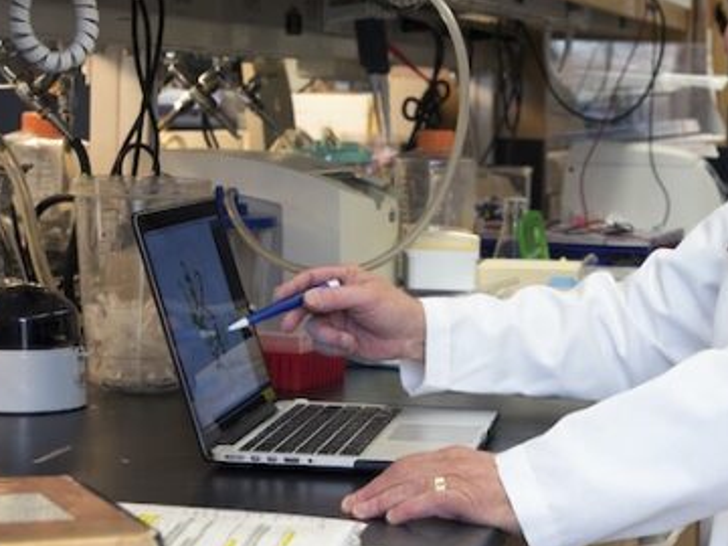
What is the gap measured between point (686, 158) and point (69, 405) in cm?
258

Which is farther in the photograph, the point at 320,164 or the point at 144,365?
the point at 320,164

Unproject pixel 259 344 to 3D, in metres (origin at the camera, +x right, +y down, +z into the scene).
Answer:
(-0.12, 0.08, 2.10)

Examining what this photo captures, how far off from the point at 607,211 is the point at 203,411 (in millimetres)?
2697

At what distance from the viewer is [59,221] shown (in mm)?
2557

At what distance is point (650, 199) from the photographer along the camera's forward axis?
14.2 ft

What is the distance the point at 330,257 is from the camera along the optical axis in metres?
2.47

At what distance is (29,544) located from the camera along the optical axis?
100cm

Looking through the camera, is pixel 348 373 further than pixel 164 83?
No

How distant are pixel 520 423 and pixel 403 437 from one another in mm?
255

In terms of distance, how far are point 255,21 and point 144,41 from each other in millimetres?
396

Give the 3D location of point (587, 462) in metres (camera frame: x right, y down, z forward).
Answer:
(0.20, 0.17, 1.62)

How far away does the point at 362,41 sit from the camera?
292 centimetres

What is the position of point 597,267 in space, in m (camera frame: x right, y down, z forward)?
(0.45, -0.01, 3.40)

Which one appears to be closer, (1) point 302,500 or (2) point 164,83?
(1) point 302,500

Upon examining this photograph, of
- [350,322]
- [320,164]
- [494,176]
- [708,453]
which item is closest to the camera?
[708,453]

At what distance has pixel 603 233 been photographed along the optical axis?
381 centimetres

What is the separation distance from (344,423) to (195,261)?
0.79 ft

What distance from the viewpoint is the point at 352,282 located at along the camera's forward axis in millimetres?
2036

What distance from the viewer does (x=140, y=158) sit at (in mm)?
2676

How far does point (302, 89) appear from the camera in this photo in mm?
4456

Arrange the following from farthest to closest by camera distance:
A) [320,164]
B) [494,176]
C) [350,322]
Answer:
[494,176] > [320,164] > [350,322]

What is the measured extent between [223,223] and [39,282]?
28cm
